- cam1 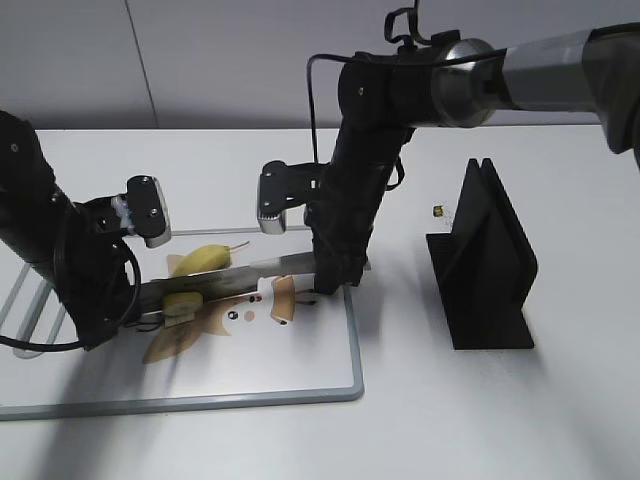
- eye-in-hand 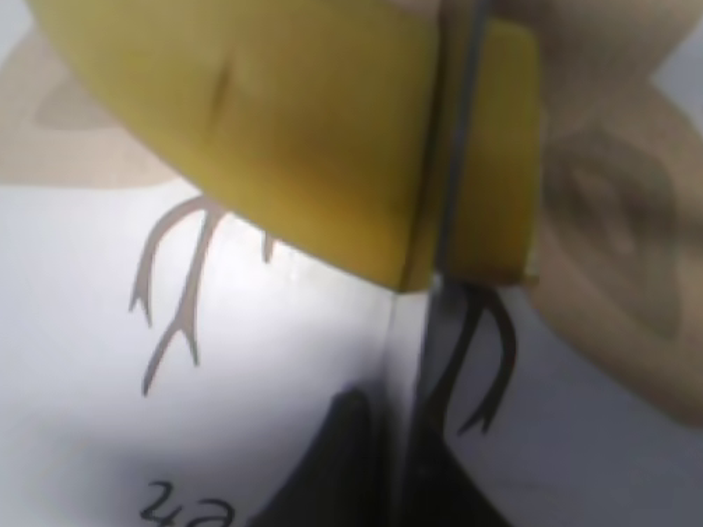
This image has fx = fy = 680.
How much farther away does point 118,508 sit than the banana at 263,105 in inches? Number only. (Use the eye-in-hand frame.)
1.2
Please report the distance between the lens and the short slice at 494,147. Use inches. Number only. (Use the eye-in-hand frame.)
3.2
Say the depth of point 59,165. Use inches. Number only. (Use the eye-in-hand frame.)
3.9
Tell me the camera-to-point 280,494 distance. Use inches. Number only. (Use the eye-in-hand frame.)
3.4
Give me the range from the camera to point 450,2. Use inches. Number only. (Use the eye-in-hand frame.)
3.6
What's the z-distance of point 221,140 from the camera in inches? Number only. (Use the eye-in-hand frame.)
3.2
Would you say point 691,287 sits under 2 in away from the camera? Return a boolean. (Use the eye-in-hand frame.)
false
